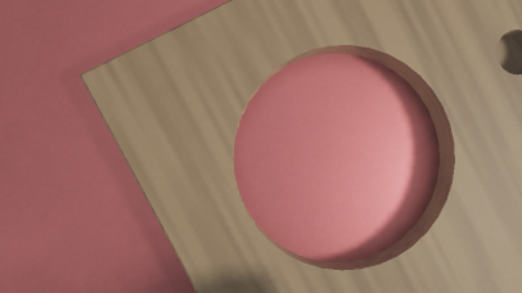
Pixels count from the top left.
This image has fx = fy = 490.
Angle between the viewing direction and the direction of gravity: 3°
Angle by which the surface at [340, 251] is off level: 0°
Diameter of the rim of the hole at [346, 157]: 4.8 centimetres
